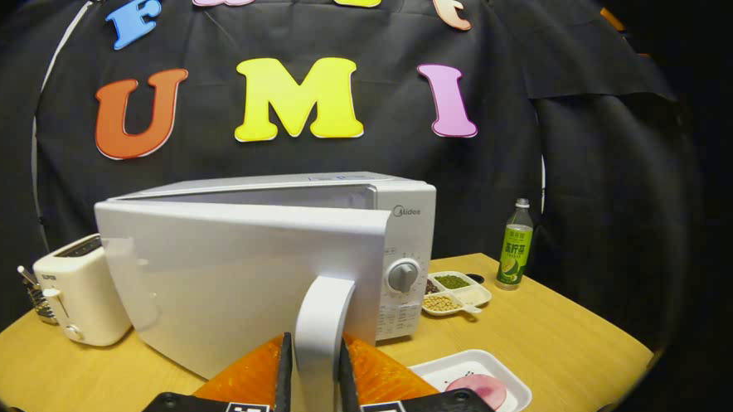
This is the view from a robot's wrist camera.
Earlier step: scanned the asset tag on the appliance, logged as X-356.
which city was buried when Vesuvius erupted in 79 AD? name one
Pompeii was buried by the eruption of Vesuvius in 79 AD.
If I'm looking through this camera, how far away is the grey round knob located at (x=403, y=275) in centimetres?
28.1 centimeters
Does the spot at (x=104, y=123) or the white rectangular tray located at (x=446, y=372) sit farther from the camera?
the spot at (x=104, y=123)
Which lies at the greater depth: the white box-shaped microwave oven located at (x=371, y=194) or the white microwave door located at (x=239, y=284)?
the white box-shaped microwave oven
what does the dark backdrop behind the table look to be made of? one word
Fabric
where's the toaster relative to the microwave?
The toaster is on the table next to the microwave, on its left side.
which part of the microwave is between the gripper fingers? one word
Handle
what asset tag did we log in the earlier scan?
X-356
